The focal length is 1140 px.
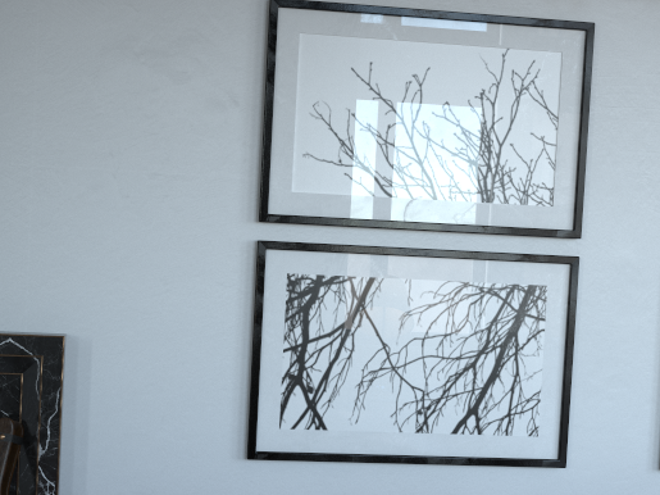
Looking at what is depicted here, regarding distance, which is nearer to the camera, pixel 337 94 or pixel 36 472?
pixel 36 472

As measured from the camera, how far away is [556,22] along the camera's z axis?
2781mm

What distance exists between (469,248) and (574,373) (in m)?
0.41

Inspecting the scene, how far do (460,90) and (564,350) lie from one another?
2.24 feet

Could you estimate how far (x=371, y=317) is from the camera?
2725 mm

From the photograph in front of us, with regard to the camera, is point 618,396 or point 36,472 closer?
point 36,472

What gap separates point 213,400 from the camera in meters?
2.68

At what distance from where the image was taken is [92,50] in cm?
262

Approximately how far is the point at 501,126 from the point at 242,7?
0.68 metres

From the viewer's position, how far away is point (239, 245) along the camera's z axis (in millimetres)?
2684

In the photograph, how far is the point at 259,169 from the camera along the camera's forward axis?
2690 millimetres

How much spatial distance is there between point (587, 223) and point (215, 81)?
97 centimetres

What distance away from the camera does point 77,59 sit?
262cm

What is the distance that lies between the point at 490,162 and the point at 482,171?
29 mm

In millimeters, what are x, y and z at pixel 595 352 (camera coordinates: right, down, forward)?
(656, 260, 2833)

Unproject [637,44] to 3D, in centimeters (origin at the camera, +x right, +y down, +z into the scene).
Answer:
(75, -50, 284)

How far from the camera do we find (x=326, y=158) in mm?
2699

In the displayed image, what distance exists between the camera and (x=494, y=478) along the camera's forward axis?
2.80 metres

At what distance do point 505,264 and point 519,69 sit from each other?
469 mm

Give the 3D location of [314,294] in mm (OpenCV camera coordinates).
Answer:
(-37, 112, 2700)
